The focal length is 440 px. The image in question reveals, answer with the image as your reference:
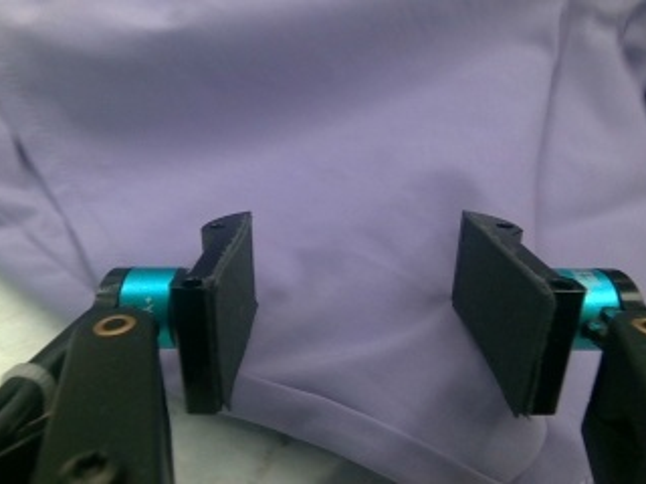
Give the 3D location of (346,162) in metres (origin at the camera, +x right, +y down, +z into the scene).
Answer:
(0.007, -0.025, 0.140)

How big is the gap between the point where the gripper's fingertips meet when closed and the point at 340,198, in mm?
25

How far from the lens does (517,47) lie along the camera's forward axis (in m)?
0.180

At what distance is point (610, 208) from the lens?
0.508ft

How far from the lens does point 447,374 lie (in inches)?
3.74

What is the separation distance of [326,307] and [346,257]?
0.057 ft

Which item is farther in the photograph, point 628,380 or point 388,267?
point 388,267

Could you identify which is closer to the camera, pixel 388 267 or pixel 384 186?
pixel 388 267

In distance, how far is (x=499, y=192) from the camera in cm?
14.0

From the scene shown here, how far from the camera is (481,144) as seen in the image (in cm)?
15.4

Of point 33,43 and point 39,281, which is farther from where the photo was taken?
point 33,43

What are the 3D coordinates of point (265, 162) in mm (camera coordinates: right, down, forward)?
(-18, -25, 137)

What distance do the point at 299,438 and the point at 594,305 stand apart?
59 mm

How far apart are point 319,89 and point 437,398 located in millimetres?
108

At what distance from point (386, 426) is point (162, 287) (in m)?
0.051

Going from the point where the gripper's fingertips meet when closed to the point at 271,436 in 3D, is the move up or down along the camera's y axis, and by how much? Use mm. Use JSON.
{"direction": "down", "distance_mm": 33}

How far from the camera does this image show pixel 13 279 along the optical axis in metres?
0.099

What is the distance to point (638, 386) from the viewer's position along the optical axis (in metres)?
0.060

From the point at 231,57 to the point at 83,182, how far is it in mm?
59

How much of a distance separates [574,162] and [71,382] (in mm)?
173

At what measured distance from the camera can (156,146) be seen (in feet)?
0.427

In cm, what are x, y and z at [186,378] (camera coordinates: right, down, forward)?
(-2.4, 2.4, 7.6)

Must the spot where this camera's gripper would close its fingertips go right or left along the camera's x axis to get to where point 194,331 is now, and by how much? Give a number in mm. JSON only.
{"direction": "left", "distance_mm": 30}

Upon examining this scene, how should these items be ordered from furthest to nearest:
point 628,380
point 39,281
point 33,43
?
point 33,43 → point 39,281 → point 628,380

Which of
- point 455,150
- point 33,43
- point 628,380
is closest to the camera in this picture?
point 628,380

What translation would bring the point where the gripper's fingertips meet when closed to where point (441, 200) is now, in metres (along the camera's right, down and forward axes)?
(0.028, -0.020, 0.020)

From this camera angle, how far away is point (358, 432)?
8.5 cm
